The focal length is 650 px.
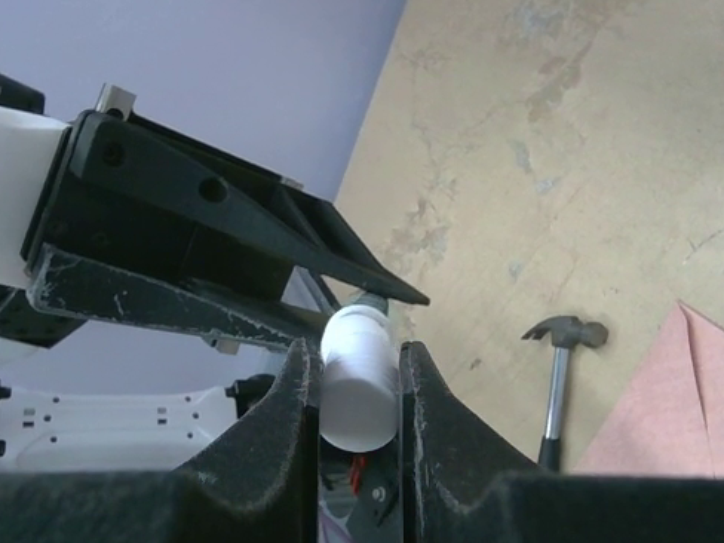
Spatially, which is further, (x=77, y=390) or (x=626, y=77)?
(x=77, y=390)

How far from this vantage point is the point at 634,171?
43.0cm

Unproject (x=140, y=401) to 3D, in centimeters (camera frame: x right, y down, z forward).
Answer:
(-19.6, 11.5, 56.8)

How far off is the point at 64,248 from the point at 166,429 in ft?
1.25

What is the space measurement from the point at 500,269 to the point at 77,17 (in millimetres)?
496

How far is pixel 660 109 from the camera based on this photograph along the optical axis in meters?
0.42

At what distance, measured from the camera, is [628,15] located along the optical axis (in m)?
0.45

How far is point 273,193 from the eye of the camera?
0.25 metres

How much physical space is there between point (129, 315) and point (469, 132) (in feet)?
1.45

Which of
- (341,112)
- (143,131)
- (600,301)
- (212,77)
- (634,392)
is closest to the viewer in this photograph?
(143,131)

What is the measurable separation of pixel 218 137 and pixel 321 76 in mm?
143

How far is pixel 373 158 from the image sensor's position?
75.2cm

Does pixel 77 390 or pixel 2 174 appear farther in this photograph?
pixel 77 390

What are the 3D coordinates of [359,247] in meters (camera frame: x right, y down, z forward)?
(-0.001, -0.009, 0.241)

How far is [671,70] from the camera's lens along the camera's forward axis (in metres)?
0.42

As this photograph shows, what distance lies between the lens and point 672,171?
1.326 feet

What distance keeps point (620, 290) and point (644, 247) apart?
32mm

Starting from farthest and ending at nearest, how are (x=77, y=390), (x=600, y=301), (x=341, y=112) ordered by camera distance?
(x=77, y=390) > (x=341, y=112) > (x=600, y=301)

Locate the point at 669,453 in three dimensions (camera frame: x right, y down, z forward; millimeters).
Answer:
(184, 109, 378)

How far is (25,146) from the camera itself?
0.21 metres

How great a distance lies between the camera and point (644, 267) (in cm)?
41.4

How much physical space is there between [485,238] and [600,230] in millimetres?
123
